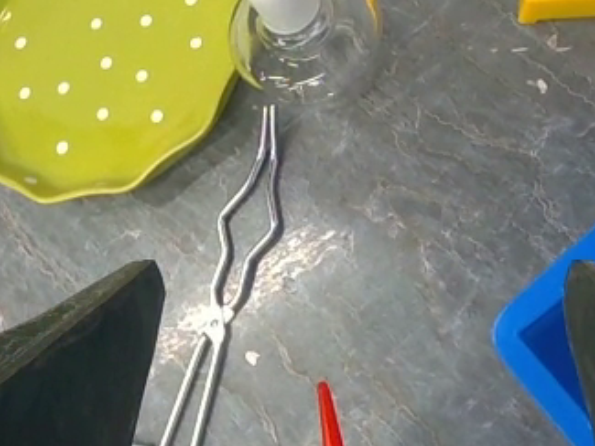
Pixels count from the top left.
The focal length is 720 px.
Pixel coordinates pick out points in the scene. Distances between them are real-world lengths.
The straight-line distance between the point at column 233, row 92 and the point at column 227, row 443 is 18.8 cm.
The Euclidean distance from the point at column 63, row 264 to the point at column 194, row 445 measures 12.9 cm.
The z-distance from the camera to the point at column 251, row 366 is 37.2 cm.
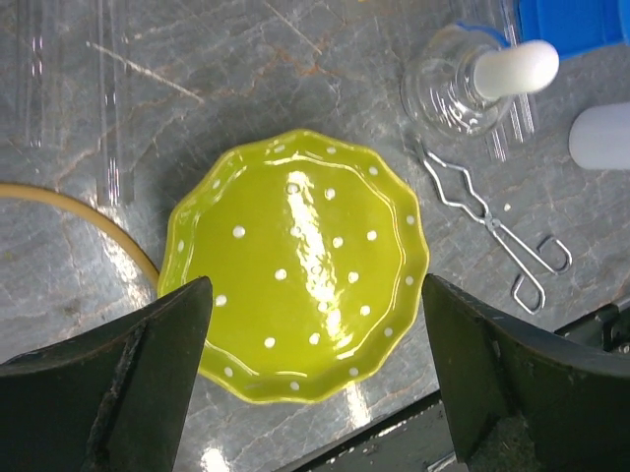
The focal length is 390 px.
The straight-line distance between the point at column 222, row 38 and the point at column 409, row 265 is 20.9 cm.
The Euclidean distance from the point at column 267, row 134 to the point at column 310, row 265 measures 9.8 cm.
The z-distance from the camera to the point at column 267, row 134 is 26.5 cm.
